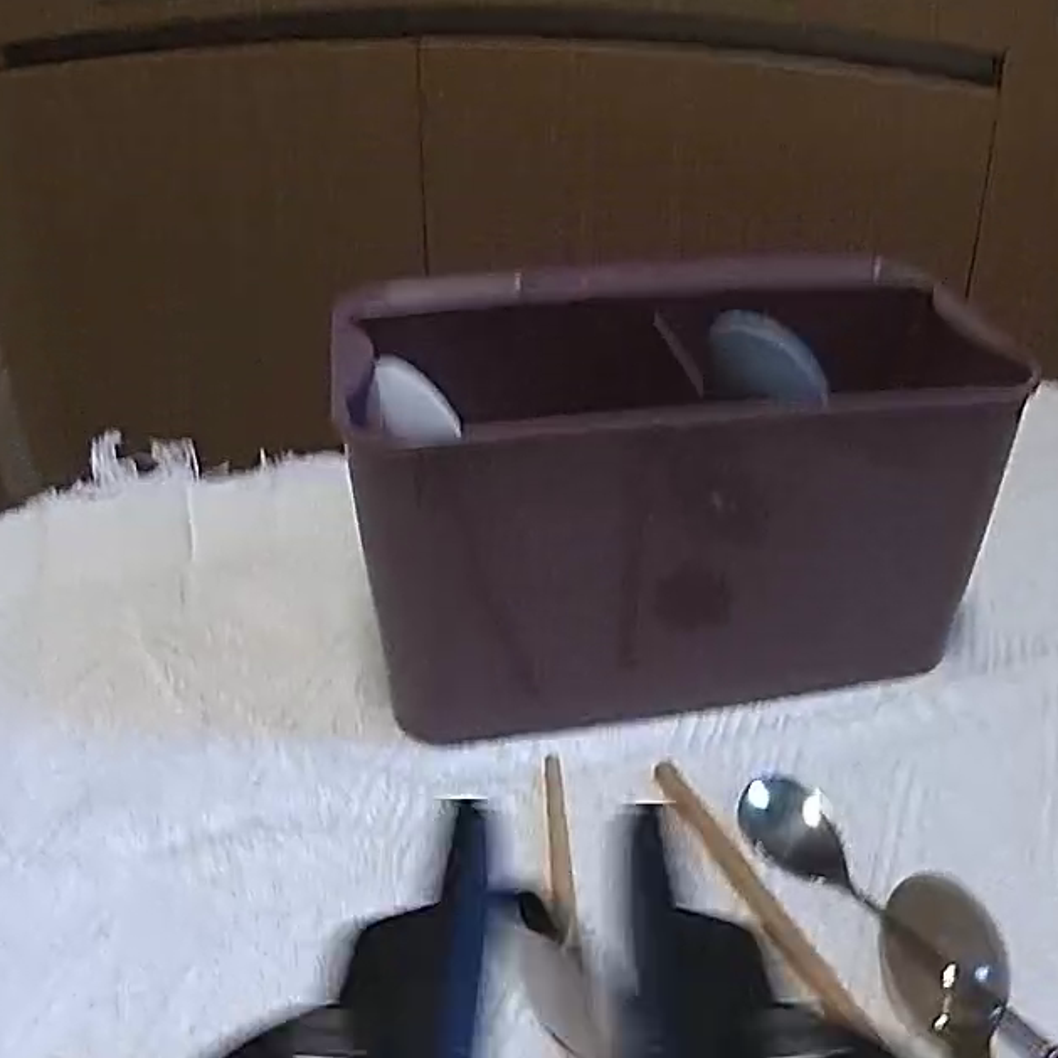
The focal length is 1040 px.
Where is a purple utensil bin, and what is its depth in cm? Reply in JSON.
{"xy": [619, 540], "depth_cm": 26.3}
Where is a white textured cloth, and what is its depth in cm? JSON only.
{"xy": [78, 784], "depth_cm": 28.0}
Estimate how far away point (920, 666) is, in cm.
32.1
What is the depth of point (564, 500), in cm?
25.1
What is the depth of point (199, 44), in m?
0.761
